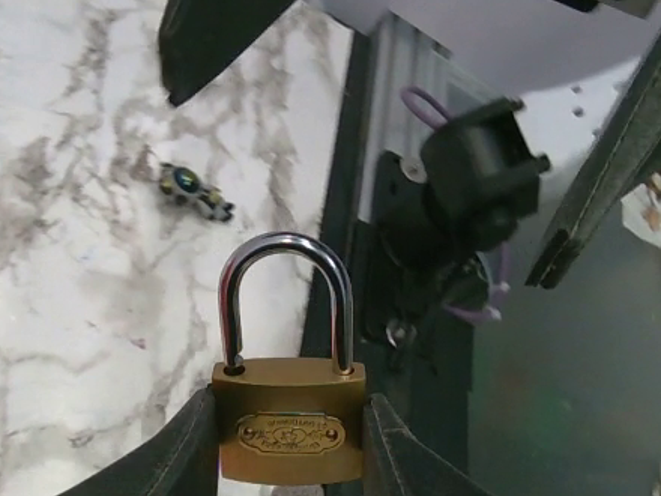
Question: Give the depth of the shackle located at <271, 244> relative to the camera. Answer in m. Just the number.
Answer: 0.130

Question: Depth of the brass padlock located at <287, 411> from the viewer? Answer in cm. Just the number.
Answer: 14.0

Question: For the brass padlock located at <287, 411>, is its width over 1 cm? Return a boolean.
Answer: true

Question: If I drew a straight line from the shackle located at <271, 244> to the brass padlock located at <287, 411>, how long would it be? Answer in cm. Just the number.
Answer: 3.9

